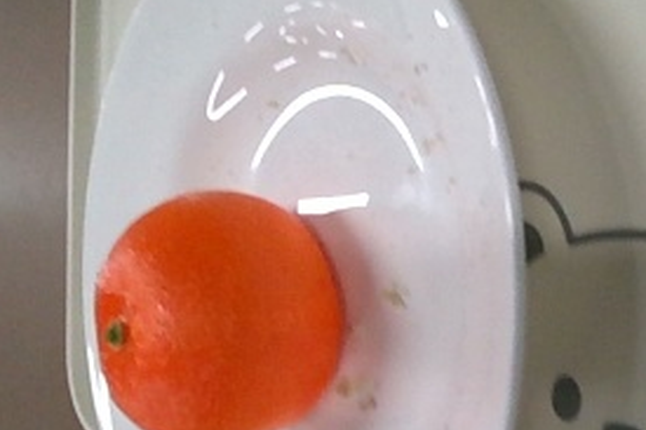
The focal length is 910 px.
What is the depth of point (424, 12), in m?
0.211
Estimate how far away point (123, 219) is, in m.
0.339
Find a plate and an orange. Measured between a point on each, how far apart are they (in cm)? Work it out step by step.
Plate: at (299, 64), depth ~ 27.4 cm
Orange: at (217, 292), depth ~ 23.7 cm
Gap in the image plane ~ 6.9 cm
Depth gap = 27.4 - 23.7 = 3.7 cm
Straight-line distance = sqrt(gap in the image plane**2 + depth gap**2) = sqrt(6.9**2 + 3.7**2) = 7.8 cm
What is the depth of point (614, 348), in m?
0.209
